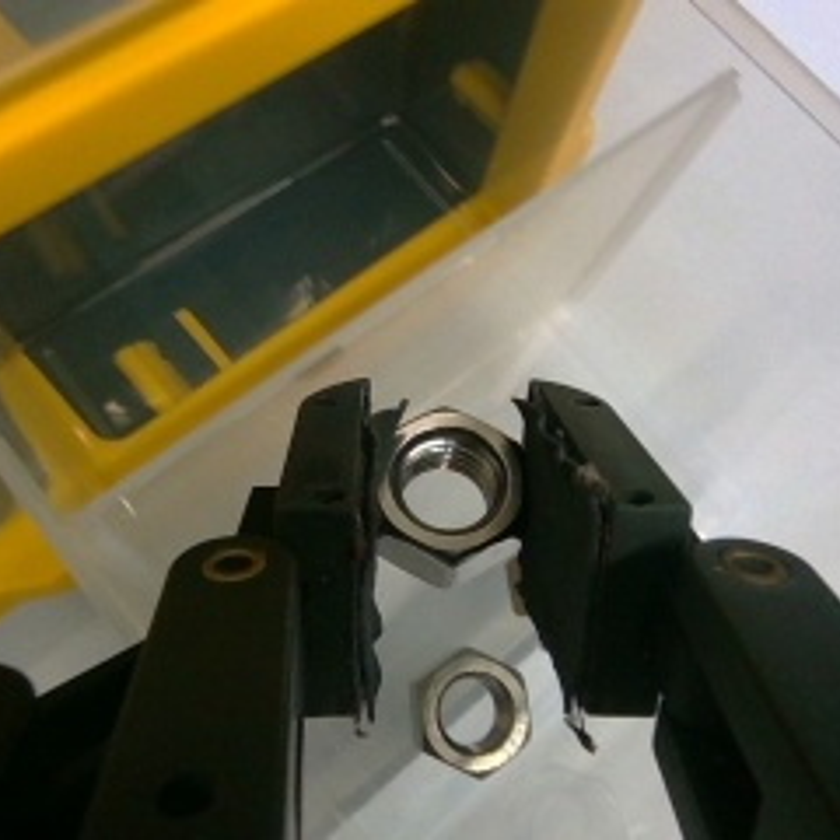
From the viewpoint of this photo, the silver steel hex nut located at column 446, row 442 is 10.1 cm away.
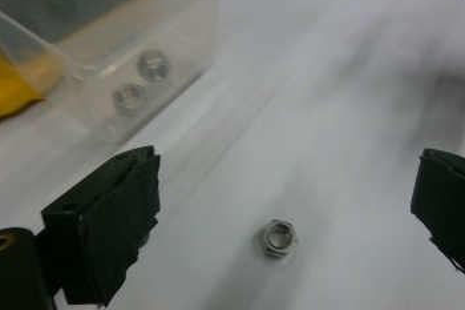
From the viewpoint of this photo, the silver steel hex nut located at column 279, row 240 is 18.4 cm away.
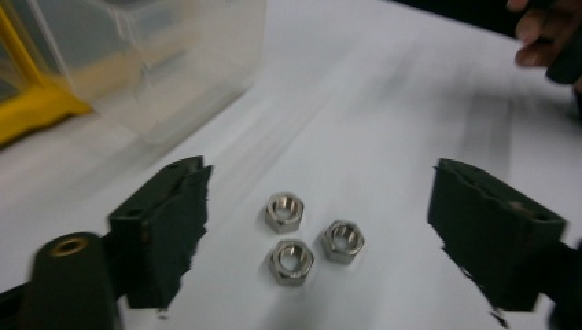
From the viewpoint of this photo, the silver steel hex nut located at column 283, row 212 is 18.2 cm away.
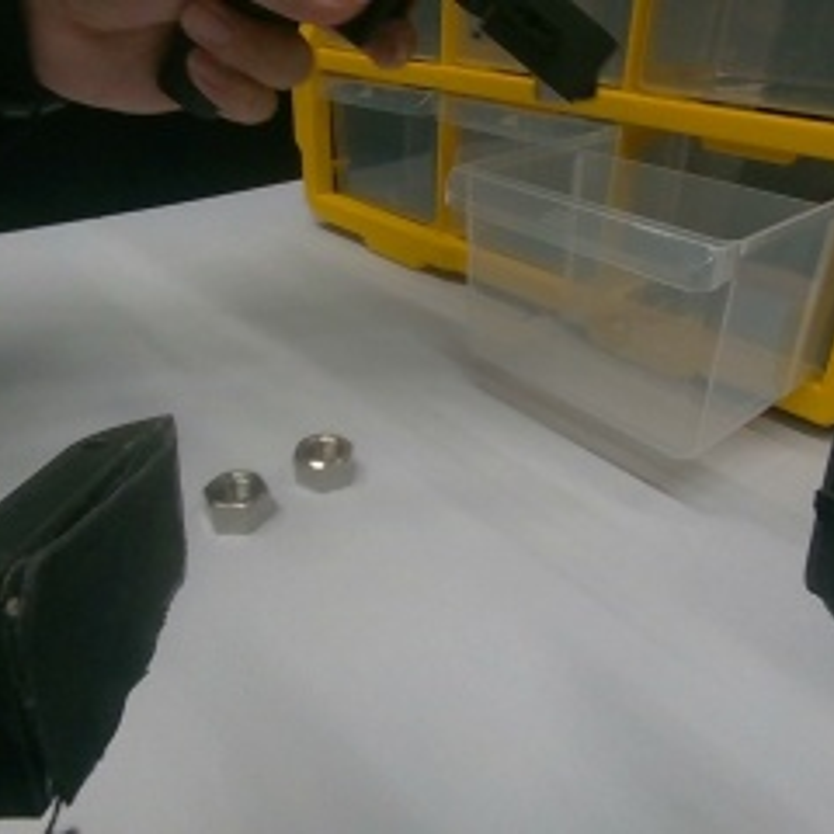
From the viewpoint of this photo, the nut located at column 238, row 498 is 26.6 cm away.
